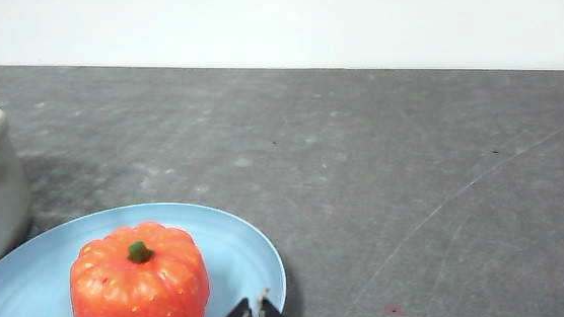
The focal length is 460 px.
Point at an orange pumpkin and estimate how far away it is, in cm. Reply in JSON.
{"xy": [139, 279], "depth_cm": 24.2}
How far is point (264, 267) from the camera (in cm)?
30.8
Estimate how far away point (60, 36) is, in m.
0.822
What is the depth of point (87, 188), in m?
0.444
